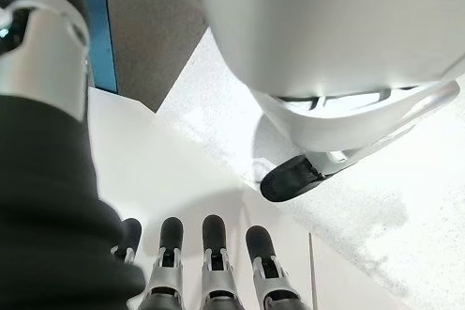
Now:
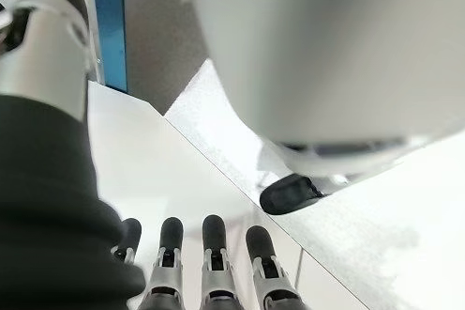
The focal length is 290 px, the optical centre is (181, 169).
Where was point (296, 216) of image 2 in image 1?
[298, 201]
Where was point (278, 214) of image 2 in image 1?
[280, 201]
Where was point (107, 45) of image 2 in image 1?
[93, 46]
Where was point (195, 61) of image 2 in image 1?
[182, 55]
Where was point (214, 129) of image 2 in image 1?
[208, 122]
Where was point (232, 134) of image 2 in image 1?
[227, 126]
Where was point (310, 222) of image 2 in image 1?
[313, 205]
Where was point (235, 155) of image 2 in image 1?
[232, 146]
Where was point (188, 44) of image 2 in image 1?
[173, 39]
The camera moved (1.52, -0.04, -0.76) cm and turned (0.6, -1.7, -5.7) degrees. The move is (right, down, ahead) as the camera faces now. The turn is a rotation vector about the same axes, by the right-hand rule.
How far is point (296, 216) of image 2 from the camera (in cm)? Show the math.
Match in image 1: (298, 201)
Lens distortion: small
Corrected for the turn = (298, 201) rotated by (-0.6, 1.7, 5.7) degrees = (304, 217)
Disparity in x = 304 - 296 = 8 px, too small to triangulate
Depth ≈ 59.0 cm
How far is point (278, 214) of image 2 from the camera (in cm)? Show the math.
Match in image 1: (280, 201)
Lens distortion: small
Corrected for the turn = (280, 201) rotated by (-0.6, 1.7, 5.7) degrees = (286, 215)
Disparity in x = 286 - 278 = 8 px, too small to triangulate
Depth ≈ 59.4 cm
